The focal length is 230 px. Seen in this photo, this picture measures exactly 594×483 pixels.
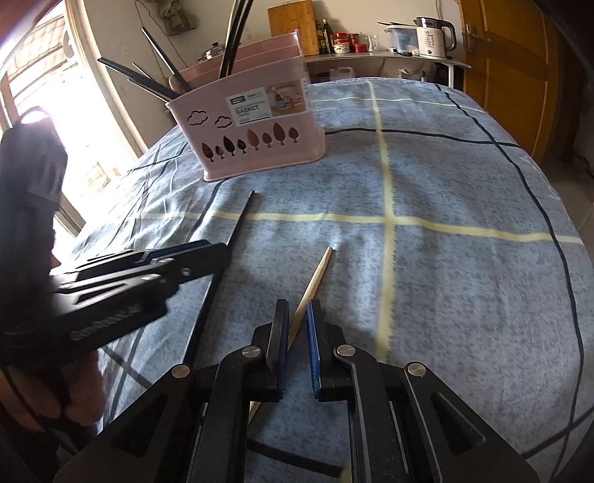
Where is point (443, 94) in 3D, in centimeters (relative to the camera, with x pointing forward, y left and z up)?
(30.6, -29.5, 30.9)

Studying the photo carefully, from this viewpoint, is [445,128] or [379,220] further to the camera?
[445,128]

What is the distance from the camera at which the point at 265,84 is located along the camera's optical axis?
162 mm

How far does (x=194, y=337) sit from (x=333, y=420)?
3.90 inches

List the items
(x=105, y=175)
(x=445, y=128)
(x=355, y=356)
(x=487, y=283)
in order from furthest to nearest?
(x=105, y=175), (x=445, y=128), (x=487, y=283), (x=355, y=356)

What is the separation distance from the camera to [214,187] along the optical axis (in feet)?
0.76

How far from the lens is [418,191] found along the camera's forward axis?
0.522ft

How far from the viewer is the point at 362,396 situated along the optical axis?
54 millimetres

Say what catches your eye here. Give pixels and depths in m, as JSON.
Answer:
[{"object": "wooden chopstick", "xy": [311, 288], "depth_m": 0.133}, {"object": "pink utensil basket", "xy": [256, 126], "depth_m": 0.199}]

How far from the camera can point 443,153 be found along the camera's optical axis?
184 mm

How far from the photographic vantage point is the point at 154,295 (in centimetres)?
8.2

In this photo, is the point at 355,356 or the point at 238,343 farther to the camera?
the point at 238,343

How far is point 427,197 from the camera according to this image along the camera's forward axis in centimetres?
15.4

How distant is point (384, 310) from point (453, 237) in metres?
0.07

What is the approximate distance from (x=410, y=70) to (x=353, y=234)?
4.669 feet

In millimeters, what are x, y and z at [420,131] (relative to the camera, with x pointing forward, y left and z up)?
(220, -151, 142)

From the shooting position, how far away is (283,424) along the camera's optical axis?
90 millimetres
